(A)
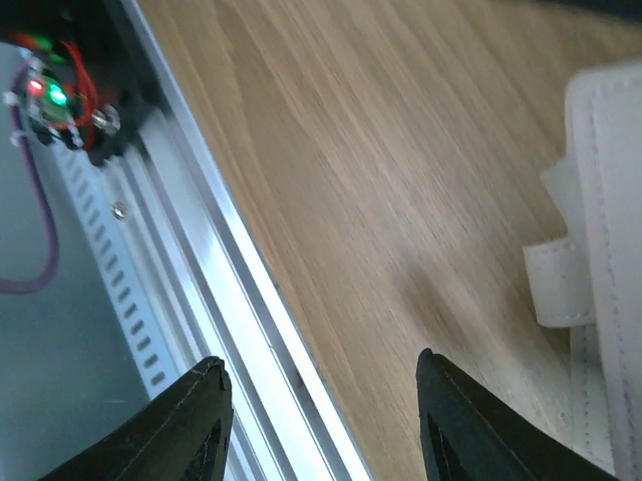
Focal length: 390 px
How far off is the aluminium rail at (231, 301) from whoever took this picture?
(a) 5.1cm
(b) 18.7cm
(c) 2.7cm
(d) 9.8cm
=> (b)
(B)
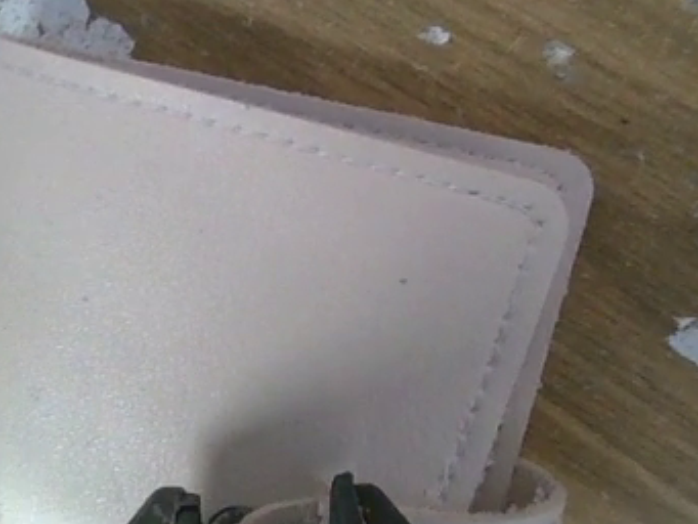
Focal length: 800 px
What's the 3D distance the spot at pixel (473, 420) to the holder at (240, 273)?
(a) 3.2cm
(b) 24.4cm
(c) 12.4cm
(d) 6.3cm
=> (a)
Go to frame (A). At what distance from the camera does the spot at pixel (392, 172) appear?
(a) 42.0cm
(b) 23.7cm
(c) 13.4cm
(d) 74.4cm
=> (c)
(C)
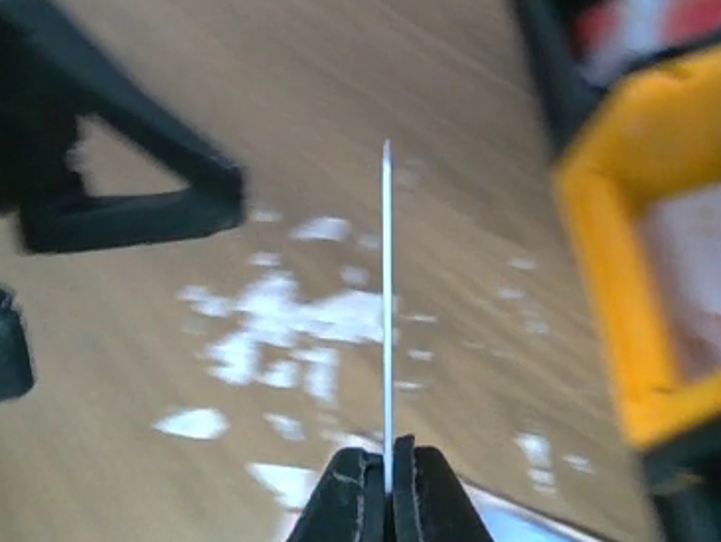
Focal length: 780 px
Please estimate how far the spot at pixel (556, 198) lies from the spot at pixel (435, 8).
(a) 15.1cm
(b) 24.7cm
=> (a)
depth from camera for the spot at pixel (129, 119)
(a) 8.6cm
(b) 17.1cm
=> (b)
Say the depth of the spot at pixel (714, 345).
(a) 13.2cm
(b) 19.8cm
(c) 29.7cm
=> (c)
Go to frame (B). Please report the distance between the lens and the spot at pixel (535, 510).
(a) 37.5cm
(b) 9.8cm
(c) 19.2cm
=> (b)
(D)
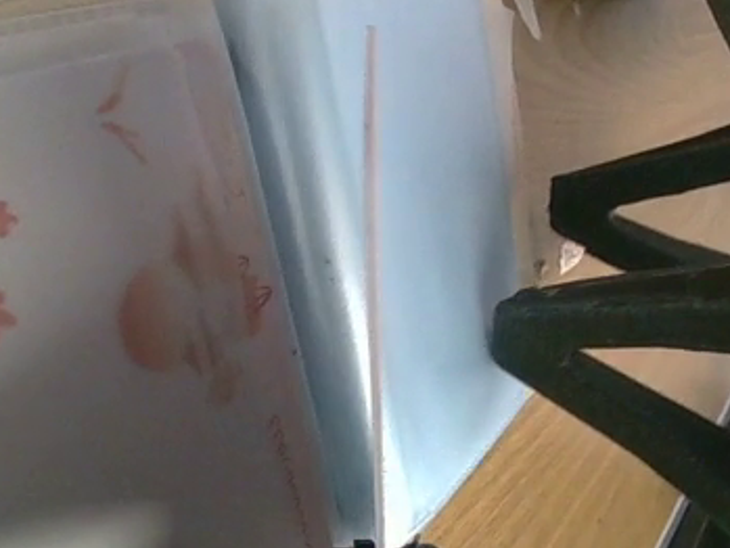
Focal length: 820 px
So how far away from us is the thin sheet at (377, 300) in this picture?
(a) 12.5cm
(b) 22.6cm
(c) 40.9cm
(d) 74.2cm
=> (a)
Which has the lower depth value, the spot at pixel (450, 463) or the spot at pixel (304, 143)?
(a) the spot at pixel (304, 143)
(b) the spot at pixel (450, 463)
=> (a)
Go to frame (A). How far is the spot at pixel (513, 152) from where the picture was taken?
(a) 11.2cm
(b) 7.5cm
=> (a)
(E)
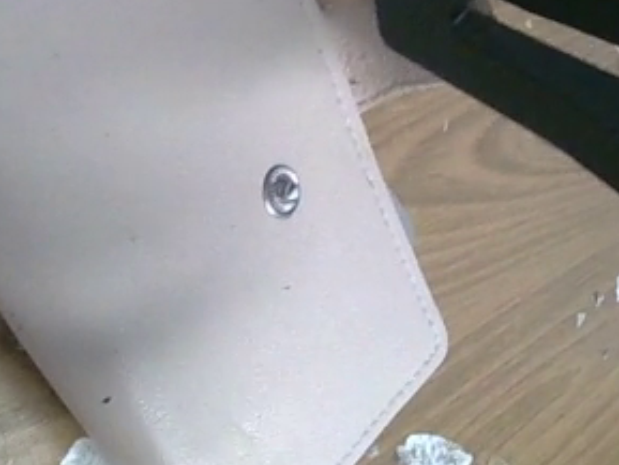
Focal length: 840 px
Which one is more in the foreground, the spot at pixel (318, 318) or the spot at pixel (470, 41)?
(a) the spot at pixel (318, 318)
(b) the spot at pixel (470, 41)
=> (b)
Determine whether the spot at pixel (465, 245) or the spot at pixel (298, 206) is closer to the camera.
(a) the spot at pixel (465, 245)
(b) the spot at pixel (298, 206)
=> (b)
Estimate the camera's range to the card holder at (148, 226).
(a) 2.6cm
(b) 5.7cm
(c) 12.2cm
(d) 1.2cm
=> (c)
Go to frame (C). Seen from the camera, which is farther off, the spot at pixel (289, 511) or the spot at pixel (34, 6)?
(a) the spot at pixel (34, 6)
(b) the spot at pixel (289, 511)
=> (b)
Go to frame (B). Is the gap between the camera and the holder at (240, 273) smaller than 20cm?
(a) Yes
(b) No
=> (a)
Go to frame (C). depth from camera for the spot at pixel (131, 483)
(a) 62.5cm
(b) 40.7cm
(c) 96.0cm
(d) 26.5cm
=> (b)
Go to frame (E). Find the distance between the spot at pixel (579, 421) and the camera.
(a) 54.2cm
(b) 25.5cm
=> (b)
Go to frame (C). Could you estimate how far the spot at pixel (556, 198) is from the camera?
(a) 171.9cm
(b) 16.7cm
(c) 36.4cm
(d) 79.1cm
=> (c)
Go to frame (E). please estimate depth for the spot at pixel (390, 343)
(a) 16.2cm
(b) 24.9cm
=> (a)
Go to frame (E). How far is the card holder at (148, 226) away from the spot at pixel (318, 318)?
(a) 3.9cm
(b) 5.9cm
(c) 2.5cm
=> (a)
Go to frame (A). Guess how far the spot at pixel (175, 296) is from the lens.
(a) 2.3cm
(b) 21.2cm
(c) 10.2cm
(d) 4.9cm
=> (b)
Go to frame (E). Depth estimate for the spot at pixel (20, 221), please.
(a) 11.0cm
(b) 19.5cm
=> (a)
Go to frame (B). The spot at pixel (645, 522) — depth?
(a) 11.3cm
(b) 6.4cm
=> (a)
